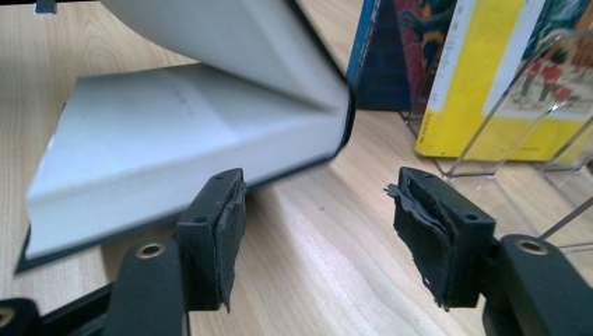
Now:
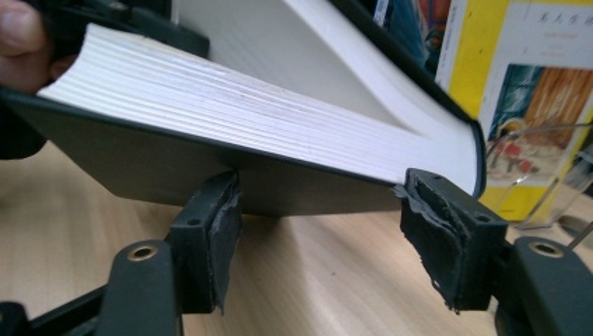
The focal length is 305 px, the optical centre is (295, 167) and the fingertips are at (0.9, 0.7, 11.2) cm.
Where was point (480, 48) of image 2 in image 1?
out of view
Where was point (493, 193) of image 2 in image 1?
[513, 127]
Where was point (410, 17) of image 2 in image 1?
out of view
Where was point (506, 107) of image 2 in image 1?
[554, 12]
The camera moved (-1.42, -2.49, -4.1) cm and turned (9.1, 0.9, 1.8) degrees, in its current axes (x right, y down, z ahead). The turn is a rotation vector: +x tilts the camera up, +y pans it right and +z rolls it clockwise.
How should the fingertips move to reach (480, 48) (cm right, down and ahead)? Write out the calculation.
Same point in image 1: out of view, so can't triangulate
Estimated depth ≈ 25.5 cm
Right of the camera ≈ 15.6 cm
Down from the camera ≈ -10.1 cm
Offset = (right, down, depth) - fingertips = (15.6, -10.1, 25.5) - (0.9, 0.7, 11.2) = (14.7, -10.8, 14.3) cm
Is that point where the fingertips would close? no
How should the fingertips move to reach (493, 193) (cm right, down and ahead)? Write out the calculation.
Same point in image 1: (513, 127)
Lens distortion: small
Without the rotation = (513, 127) rotated by (-9.1, -0.9, -1.8) degrees = (503, 169)
Parallax in y = 169 - 193 = -24 px
Pixels from centre = 169 - 167 = 2 px
Depth = (focal length · move down - pixels from centre · move ahead) / parallax = (305 · (-2.49) - 2 · (-4.1)) / (-24) = (-759.45 - (-8.2)) / (-24) = -751.25 / (-24) = 31.3 cm
Right of the camera = (x - centre x) · depth / focal length = (493 - 295) · 31.3 / 305 = 20.3 cm
Down from the camera = (y - centre y) · depth / focal length = (193 - 167) · 31.3 / 305 = 2.7 cm
Offset = (right, down, depth) - fingertips = (20.3, 2.7, 31.3) - (0.9, 0.7, 11.2) = (19.4, 2.0, 20.1) cm
Is that point where the fingertips would close? no
